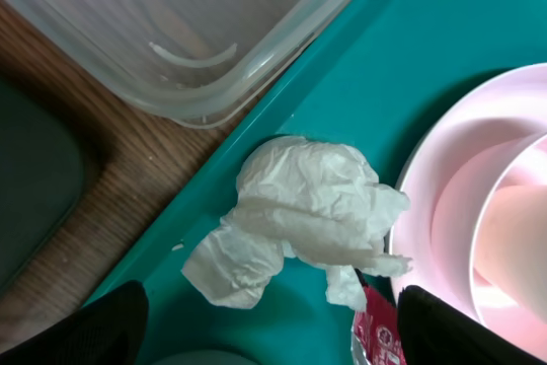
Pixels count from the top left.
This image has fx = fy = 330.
the pink plate seen at 540,96 relative offset (hand frame) - 0.15 m right, then 0.04 m up, then 0.11 m forward
forward gripper travel left to the tissue seen at 315,213 - 0.04 m
L/R of the tissue seen at 315,213 w.r.t. gripper - Right
